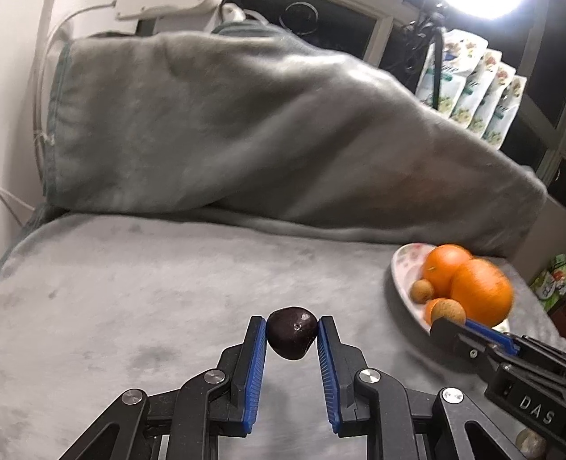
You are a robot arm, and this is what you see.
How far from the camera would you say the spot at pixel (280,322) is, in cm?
11.2
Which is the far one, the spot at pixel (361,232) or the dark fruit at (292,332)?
spot at pixel (361,232)
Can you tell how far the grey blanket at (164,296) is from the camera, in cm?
20.9
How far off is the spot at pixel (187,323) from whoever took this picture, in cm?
19.5
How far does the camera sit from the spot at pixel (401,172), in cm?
30.2
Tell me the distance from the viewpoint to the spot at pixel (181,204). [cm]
27.6
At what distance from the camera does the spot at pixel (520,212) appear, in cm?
39.3
